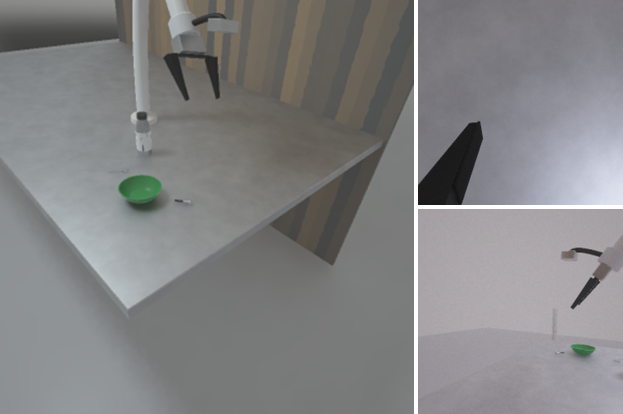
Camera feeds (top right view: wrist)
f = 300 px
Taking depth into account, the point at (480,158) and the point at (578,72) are 14.6 cm apart.
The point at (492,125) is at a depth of 34.5 cm.
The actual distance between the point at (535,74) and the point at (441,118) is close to 11.4 cm.
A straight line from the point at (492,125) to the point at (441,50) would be 10.1 cm long.
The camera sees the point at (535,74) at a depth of 34.5 cm.
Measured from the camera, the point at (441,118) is 34.4 cm away.
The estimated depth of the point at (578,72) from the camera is 34.6 cm.
